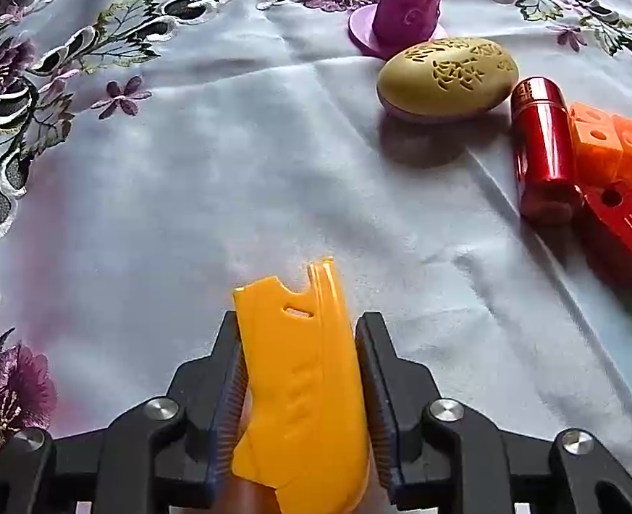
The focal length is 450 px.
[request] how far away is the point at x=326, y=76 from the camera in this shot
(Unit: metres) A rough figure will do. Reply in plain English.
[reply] The camera sees the point at x=326, y=76 at a depth of 0.19 metres.
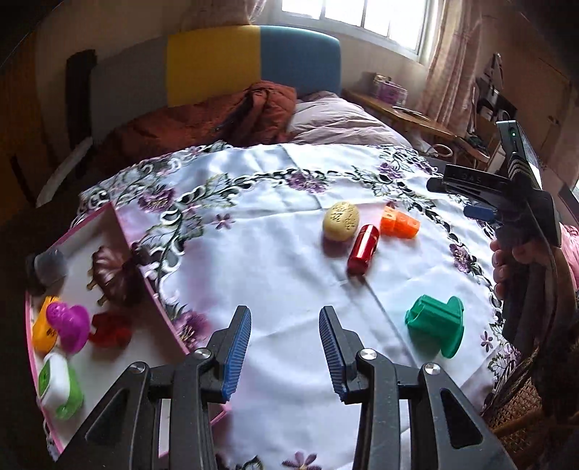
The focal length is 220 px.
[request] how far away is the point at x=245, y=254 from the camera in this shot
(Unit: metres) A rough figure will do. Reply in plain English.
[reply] The camera sees the point at x=245, y=254 at a depth of 0.24 metres.
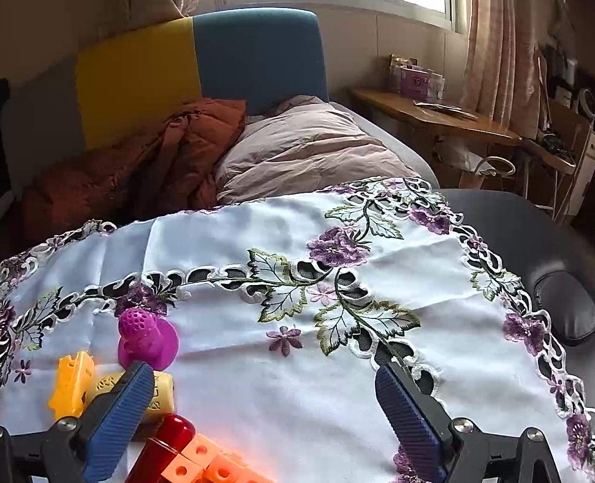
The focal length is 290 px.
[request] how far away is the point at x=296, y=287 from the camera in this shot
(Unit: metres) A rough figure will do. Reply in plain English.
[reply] The camera sees the point at x=296, y=287 at a depth of 0.27 metres.
